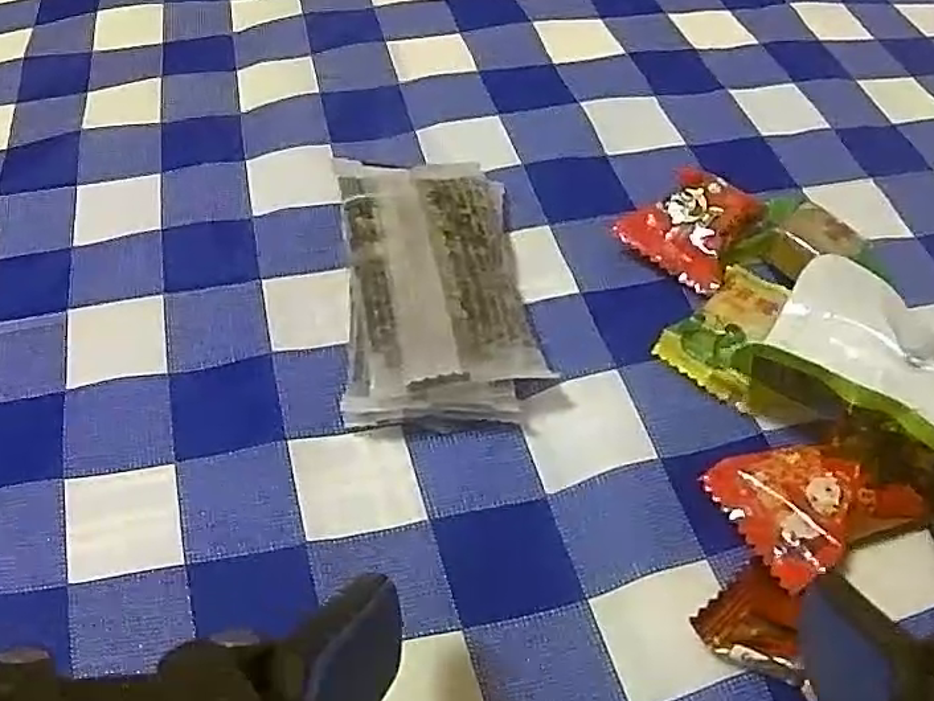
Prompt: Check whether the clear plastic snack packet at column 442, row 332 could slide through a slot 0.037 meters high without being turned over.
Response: Yes.

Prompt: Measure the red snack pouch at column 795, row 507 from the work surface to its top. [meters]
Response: 0.021 meters.

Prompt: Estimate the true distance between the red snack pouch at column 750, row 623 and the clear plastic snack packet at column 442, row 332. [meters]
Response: 0.095 meters.

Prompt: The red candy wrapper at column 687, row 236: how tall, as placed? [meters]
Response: 0.018 meters.

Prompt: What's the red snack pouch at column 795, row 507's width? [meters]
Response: 0.028 meters.

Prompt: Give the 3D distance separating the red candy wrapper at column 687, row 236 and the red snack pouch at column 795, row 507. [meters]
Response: 0.090 meters.

